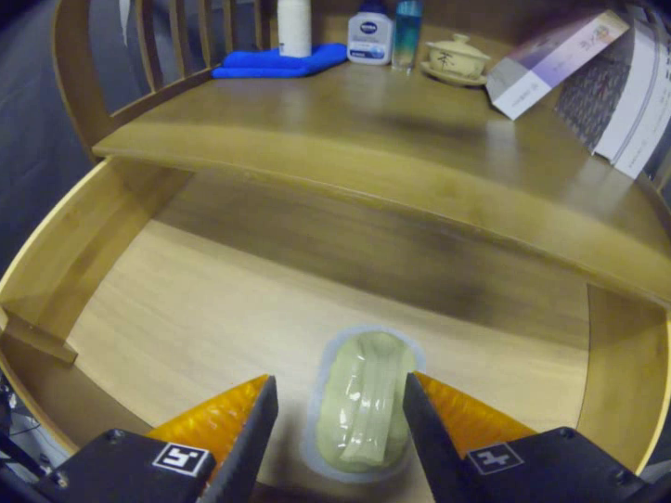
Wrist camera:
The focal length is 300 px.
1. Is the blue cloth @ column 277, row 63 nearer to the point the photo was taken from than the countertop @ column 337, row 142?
no
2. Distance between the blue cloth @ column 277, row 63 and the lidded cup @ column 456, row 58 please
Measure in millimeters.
211 mm
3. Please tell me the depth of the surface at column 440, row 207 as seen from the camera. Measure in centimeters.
14.0 cm
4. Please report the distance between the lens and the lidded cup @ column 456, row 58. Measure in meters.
0.255 m
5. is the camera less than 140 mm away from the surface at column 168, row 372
no
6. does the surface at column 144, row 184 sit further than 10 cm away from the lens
yes
